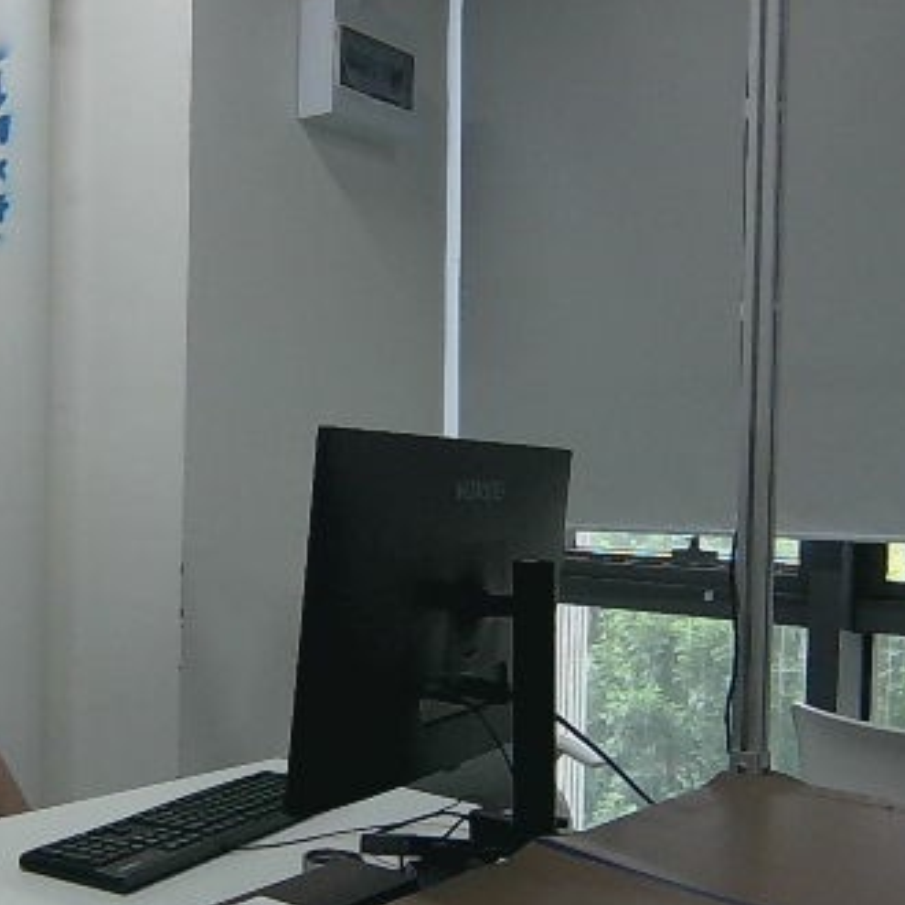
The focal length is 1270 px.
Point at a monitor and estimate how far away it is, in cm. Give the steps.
Location: (418, 640)
Edges: (420, 780), (444, 438)
Size in the image = sqrt((444 - 420)^2 + (780 - 438)^2) = 343 px
Actual size: about 31.7 cm
Distance = focal length * actual size / size in the image = 1270 * 31.7 / 343 = 117.4 cm
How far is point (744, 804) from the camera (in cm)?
120.4
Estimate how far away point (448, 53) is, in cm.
294.5
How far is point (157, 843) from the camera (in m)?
1.33
